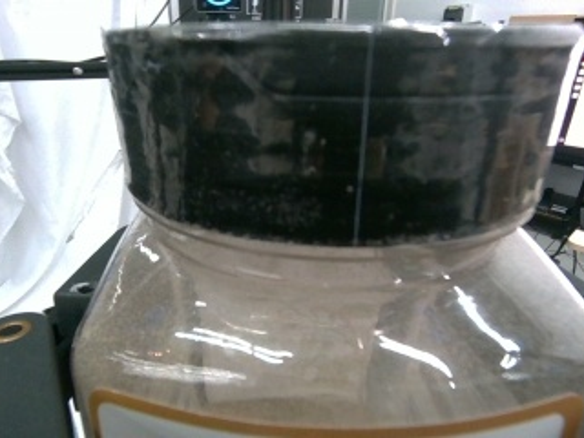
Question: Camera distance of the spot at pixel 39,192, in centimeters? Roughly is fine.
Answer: 155 cm, roughly.

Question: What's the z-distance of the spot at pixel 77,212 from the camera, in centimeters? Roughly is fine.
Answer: Depth: 165 cm.

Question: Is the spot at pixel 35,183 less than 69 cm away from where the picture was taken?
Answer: No

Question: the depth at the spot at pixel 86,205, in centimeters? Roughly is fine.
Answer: Depth: 168 cm.

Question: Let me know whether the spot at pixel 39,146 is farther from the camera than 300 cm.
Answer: No

